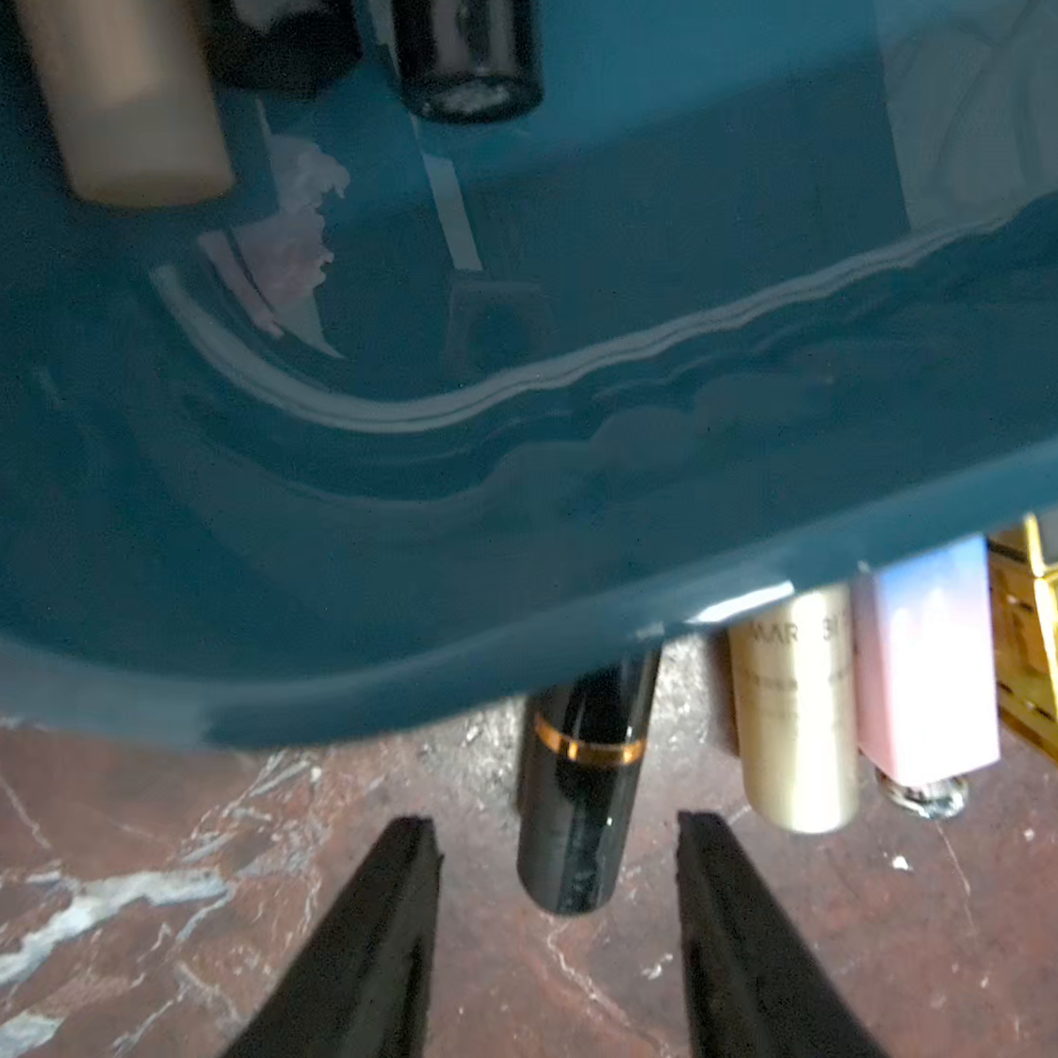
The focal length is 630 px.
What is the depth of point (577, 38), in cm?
9.8
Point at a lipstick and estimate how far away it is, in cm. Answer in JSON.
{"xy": [588, 718], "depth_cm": 10.5}
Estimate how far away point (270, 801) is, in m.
0.12
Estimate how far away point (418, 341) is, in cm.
10.3
